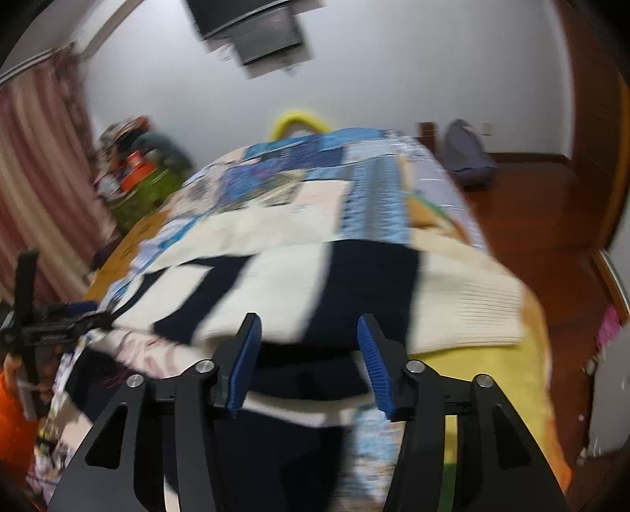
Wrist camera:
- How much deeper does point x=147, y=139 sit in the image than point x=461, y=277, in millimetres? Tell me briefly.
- About 1079 mm.
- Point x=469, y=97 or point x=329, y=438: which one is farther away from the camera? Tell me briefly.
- Point x=469, y=97 is deeper.
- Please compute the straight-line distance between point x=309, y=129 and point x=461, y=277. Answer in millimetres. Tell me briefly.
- Straight line: 1442 mm.
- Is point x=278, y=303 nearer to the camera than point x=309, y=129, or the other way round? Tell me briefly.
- Point x=278, y=303 is nearer the lens.
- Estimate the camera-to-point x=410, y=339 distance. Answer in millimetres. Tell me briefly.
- Its depth is about 176 mm.
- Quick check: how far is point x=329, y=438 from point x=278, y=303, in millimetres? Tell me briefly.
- 113 mm
